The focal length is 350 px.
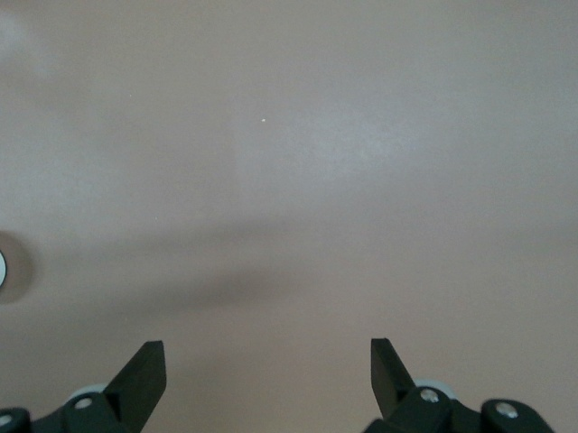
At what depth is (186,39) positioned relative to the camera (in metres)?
0.530

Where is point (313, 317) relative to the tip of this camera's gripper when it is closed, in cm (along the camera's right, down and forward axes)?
(4.8, 10.5, 41.0)

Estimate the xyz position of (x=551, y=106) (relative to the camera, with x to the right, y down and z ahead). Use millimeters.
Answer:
(401, -171, 533)

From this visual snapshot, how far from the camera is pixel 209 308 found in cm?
57.4

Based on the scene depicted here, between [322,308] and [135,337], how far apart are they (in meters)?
0.316

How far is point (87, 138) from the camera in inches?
21.52

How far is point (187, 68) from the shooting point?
534 millimetres

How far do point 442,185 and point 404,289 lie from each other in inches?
6.95

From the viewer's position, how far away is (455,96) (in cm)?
53.3

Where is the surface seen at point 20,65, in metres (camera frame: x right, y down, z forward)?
(-0.419, -0.236, 0.536)

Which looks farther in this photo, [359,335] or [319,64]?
[359,335]

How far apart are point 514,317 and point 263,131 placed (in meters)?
0.508

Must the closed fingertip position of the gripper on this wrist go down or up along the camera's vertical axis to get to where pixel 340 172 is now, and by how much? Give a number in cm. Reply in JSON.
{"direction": "up", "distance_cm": 13.0}

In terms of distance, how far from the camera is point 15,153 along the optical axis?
1.803ft

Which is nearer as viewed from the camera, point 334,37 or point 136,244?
point 334,37

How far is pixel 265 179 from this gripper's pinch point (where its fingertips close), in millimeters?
405

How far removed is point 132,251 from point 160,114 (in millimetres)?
224

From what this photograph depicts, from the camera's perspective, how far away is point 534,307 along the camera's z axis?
567mm

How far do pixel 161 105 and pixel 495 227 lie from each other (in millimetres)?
561

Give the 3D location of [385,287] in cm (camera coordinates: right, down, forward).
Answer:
(15.2, 11.3, 56.7)

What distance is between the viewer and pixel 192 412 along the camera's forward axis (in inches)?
23.32

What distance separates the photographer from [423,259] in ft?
1.840

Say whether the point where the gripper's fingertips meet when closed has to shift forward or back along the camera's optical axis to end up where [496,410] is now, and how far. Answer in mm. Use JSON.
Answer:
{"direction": "back", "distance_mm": 69}

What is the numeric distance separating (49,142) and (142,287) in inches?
10.71
